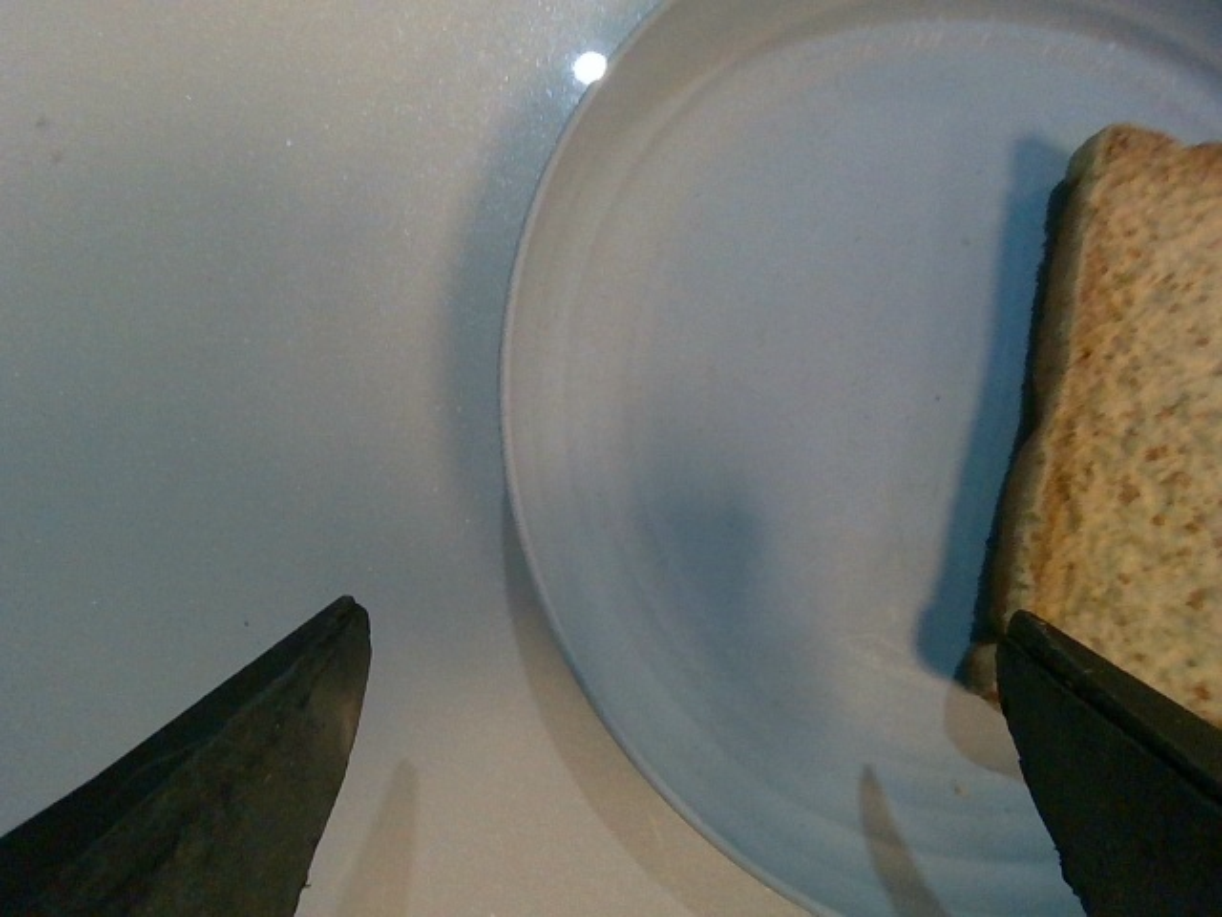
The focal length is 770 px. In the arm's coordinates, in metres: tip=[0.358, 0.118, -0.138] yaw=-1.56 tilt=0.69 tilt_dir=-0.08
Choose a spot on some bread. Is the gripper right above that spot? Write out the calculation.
Bread: at (1137, 480)
Where the gripper would land: (641, 620)
Gap right in the image ≈ 0.083 m
Gap up in the image ≈ 0.025 m
Image right, in the arm's axes = (cos(yaw), sin(yaw)) = (cos(-1.56), sin(-1.56)) = (0.011, -1.000)
Image up, in the arm's axes = (-sin(yaw), cos(yaw)) = (1.000, 0.011)
Move = gap right × image right + gap up × image up = 0.083 × (0.011, -1.000) + 0.025 × (1.000, 0.011) = (0.026, -0.083) m
New position = tip + move = (0.358, 0.118) + (0.026, -0.083) = (0.384, 0.035) m
Distance to move = √(0.026² + (-0.083)²) = 0.087 m
Lined up (within 0.02 m)? 0.087 ≥ 0.02, so no
